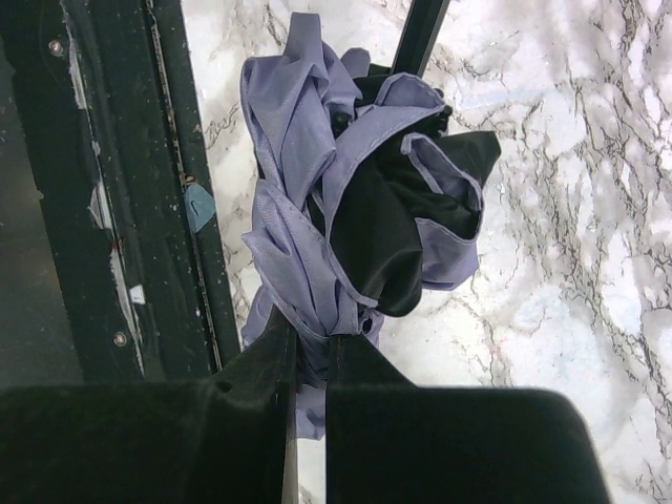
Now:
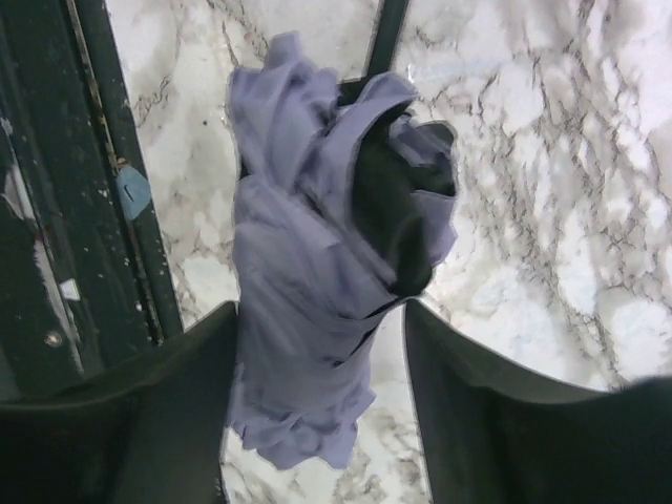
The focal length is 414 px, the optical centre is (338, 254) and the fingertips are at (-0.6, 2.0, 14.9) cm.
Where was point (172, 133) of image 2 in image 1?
[238, 155]
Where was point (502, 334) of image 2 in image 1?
[545, 351]
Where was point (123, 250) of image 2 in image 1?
[187, 259]
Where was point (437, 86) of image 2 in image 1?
[482, 113]
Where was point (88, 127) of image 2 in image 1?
[164, 149]
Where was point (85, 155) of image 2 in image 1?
[160, 174]
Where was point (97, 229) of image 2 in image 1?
[165, 239]
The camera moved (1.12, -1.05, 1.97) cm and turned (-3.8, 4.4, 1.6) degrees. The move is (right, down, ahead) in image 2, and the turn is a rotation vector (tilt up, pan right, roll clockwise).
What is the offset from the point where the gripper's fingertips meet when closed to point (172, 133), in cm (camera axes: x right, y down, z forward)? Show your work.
In image 1: (238, 155)
Lens distortion: small
Without the rotation = (238, 155) rotated by (3.8, -4.4, -1.6) degrees = (198, 126)
Parallax in x = 198 - 172 = 26 px
Pixels from centre = 198 - 338 = -140 px
Depth = (focal length × move right - pixels from centre × move ahead) / parallax = (414 × 1.12 - (-140) × 1.97) / 26 = (463.68 - (-275.8)) / 26 = 739.48 / 26 = 28.4 cm
Right of the camera = (x - centre x) × depth / focal length = (172 - 338) × 28.4 / 414 = -11.4 cm
Down from the camera = (y - centre y) × depth / focal length = (133 - 254) × 28.4 / 414 = -8.3 cm
Offset = (right, down, depth) - fingertips = (-11.4, -8.3, 28.4) - (-0.6, 2.0, 14.9) = (-10.8, -10.3, 13.5) cm
Between the fingers? no
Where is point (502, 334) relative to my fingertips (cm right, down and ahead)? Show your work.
In image 1: (545, 351)
Lens distortion: small
Without the rotation = (545, 351) rotated by (3.8, -4.4, -1.6) degrees = (506, 315)
Parallax in y = 315 - 334 = -19 px
Pixels from centre = 315 - 254 = 61 px
Depth = (focal length × move down - pixels from centre × move ahead) / parallax = (414 × (-1.05) - 61 × 1.97) / (-19) = (-434.7 - 120.17) / (-19) = -554.87 / (-19) = 29.2 cm
Right of the camera = (x - centre x) × depth / focal length = (502 - 338) × 29.2 / 414 = 11.6 cm
Down from the camera = (y - centre y) × depth / focal length = (334 - 254) × 29.2 / 414 = 5.6 cm
Offset = (right, down, depth) - fingertips = (11.6, 5.6, 29.2) - (-0.6, 2.0, 14.9) = (12.2, 3.6, 14.3) cm
Between the fingers? no
